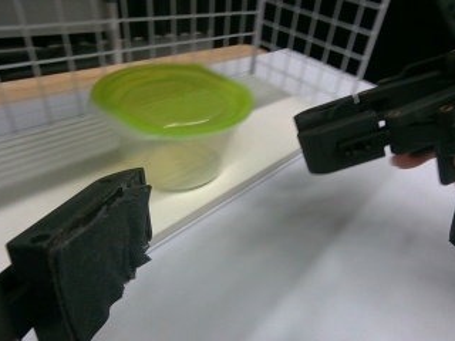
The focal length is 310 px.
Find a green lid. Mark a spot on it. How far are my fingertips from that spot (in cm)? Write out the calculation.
Where the fingertips would meet: at (297, 191), depth ≈ 11.4 cm
Green lid: at (172, 100), depth ≈ 21.9 cm
Forward = object depth − fingertip depth = 21.9 − 11.4 = 10.5 cm
Right of the fingertips ≈ -8.0 cm
Down from the fingertips ≈ -5.8 cm
Distance = √(forward² + right² + down²) = √(10.5² + (-8.0)² + (-5.8)²) = 14.4 cm
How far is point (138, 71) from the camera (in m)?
0.23
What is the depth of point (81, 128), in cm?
26.8
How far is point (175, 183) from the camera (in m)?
0.23
